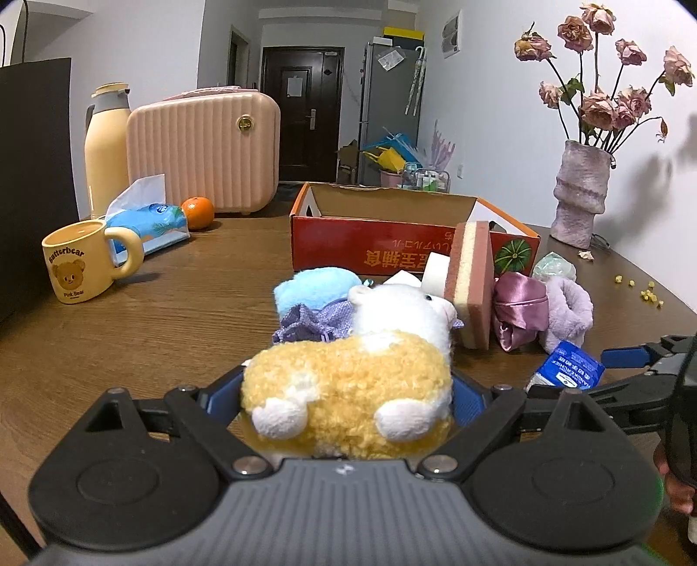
What is the distance between the pink case @ [205, 161] and the bottle @ [107, 144], measured point to point? Report lengths in m.
Around 0.251m, point to point.
Estimate the camera's range to the yellow mug @ [83, 261]. Report lengths in m.
Estimated at 0.285m.
When you look at this photo, can you tell me which of the two, the bottle @ [107, 144] or point [329, 84], is positioned farther away from the camera that took it?
Point [329, 84], it's more distant.
How far is the pink case @ [205, 161] from where the picture was taken? Report lengths in m.
It's about 0.530m away.
Which of the two, the vase @ [580, 192] or the tissue box @ [144, 218], is further from the camera?
The vase.
Check which of point [149, 333] and the open red cardboard box @ [392, 257] is farther from the camera.
I think the open red cardboard box @ [392, 257].
How much more distant than point [415, 266] is point [378, 202]? Report lengths in m.
Estimated 0.185m.
